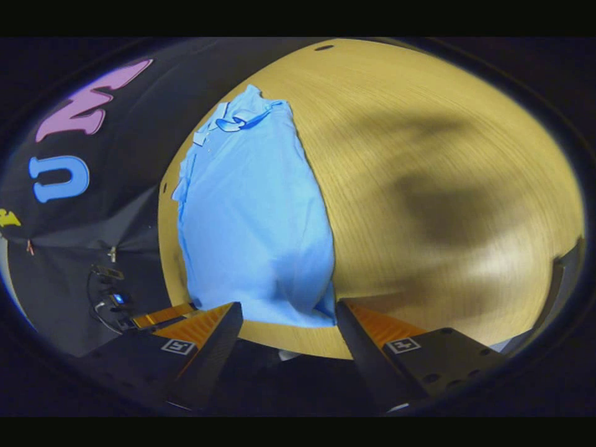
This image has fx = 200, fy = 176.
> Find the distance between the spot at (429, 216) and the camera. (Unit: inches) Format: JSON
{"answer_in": 4.9}
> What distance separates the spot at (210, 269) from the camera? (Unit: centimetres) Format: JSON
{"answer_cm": 31.9}
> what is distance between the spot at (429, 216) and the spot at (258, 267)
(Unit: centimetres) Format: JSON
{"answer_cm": 18.9}
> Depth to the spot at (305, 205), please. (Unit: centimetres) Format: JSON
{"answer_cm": 18.9}
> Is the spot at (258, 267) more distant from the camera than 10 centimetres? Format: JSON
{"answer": true}
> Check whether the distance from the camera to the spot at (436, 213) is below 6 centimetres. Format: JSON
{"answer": false}
